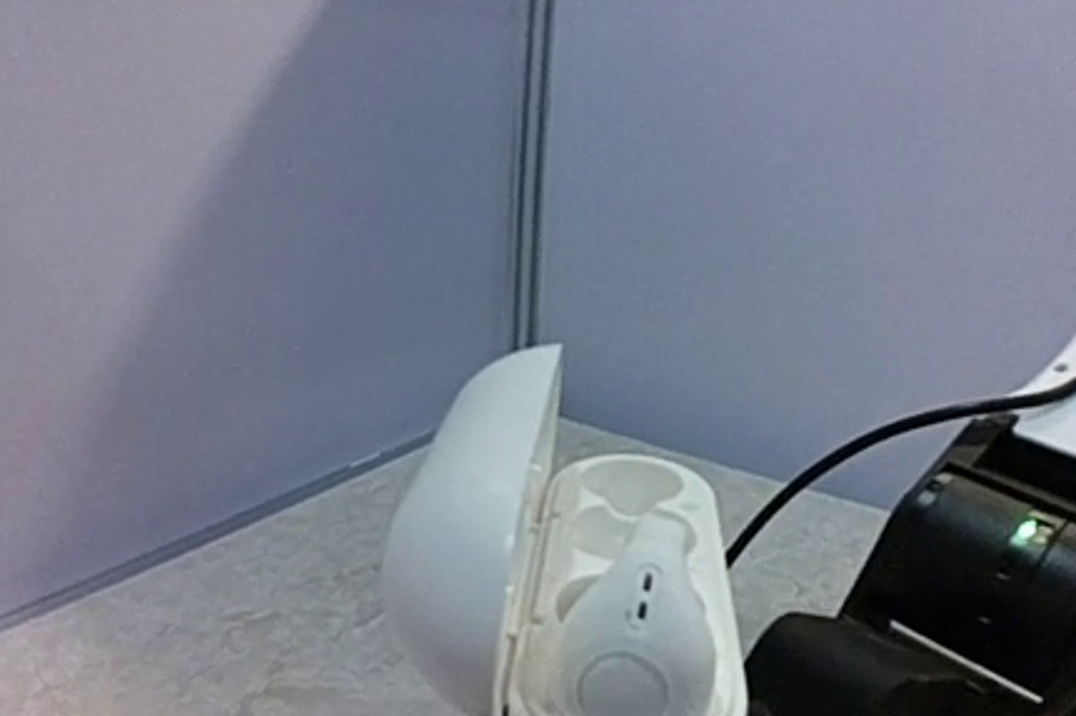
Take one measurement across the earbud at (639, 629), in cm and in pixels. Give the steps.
True size ≈ 1.3 cm
Opposite edges: (562, 629), (710, 629)
Size in pixels = 710 - 562 = 148 px
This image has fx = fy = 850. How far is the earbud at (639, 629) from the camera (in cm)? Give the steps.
Distance = focal length · true size / size in pixels = 850 · 1.3 / 148 = 7.5 cm
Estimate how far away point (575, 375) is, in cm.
110.2
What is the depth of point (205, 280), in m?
0.689
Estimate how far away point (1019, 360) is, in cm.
81.1
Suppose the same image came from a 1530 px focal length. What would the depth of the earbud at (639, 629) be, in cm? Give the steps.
Distance = focal length · true size / size in pixels = 1530 · 1.3 / 148 = 13.4 cm
